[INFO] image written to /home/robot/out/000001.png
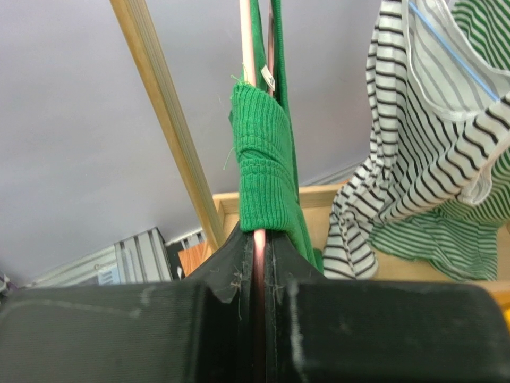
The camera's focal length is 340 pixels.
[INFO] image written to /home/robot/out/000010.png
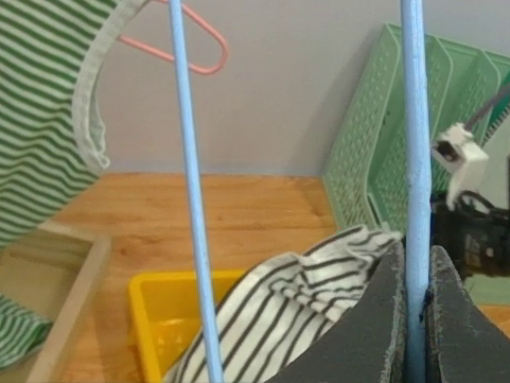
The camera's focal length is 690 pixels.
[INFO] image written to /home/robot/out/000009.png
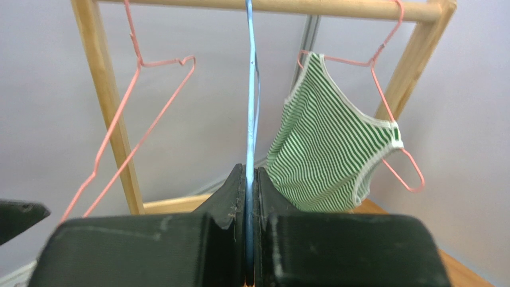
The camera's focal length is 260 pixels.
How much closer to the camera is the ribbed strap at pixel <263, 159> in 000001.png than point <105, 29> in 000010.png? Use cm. 40.9 cm.
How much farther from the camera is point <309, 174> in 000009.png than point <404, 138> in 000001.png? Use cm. 14.9 cm.
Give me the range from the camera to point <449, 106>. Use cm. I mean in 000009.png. 60.2 cm.
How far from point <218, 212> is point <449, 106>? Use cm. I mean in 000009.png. 71.5 cm.
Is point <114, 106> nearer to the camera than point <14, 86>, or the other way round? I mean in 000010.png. Point <14, 86>.
